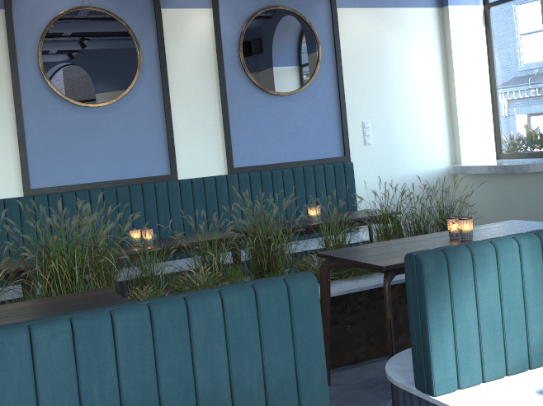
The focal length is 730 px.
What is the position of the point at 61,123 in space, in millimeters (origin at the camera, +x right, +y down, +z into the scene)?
(-1752, -663, 6143)

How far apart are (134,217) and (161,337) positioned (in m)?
2.27

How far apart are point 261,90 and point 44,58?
6.42 ft

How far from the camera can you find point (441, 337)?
2.55 m

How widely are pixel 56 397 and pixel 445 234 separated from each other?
2825 mm

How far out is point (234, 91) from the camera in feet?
22.2

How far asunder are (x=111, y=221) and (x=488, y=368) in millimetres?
4225

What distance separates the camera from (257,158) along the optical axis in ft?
22.5

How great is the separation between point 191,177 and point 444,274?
14.1 feet

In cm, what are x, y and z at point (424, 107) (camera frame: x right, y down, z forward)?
(161, -101, 761)

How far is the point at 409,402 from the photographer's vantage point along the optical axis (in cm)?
276

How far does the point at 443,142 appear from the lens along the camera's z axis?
304 inches

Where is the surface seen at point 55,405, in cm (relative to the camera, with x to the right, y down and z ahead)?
(-59, 55, 204)

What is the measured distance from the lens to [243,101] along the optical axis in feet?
22.3

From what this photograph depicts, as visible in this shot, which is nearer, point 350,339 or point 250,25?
point 350,339

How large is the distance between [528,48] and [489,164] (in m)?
1.31

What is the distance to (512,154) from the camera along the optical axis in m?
7.66

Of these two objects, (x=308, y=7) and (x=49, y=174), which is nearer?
(x=49, y=174)

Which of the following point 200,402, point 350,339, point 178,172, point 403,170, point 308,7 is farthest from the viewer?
point 403,170

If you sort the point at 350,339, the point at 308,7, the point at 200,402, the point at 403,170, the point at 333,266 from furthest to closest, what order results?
the point at 403,170 → the point at 308,7 → the point at 350,339 → the point at 333,266 → the point at 200,402

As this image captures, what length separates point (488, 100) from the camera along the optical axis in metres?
7.82

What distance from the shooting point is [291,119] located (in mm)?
6999
